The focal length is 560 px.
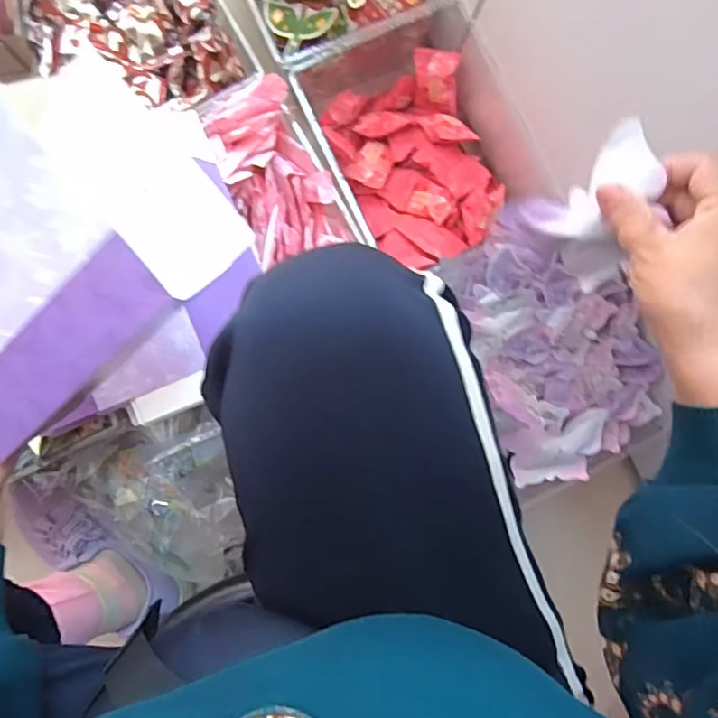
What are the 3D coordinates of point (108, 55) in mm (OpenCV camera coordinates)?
(-239, -291, 522)

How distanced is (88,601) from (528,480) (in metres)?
0.448

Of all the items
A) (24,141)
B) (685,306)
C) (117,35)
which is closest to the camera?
(24,141)

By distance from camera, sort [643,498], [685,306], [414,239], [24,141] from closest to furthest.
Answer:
[24,141]
[685,306]
[643,498]
[414,239]

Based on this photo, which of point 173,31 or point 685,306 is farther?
point 173,31

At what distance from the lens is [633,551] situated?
1.123ft

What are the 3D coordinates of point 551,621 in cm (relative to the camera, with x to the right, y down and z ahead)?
(12.2, 16.7, 36.4)

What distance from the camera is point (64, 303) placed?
300 mm

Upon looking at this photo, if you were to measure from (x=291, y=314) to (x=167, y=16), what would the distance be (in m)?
0.421

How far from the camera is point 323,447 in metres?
0.322

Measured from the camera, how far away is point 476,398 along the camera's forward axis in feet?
1.006

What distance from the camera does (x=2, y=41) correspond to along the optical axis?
19.29 inches

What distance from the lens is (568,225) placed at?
0.377 m

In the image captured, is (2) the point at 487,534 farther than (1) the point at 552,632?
No

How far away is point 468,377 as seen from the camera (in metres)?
0.303

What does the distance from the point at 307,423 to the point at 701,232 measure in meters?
0.244

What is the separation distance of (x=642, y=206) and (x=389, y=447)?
20.7cm

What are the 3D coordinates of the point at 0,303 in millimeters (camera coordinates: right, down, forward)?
(-200, -31, 307)

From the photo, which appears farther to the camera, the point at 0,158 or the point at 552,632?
the point at 552,632

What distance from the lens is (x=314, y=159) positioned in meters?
0.559

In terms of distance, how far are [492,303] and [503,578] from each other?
0.930ft

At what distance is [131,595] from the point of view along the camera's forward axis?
57.5cm

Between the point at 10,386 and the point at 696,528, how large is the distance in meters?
0.401
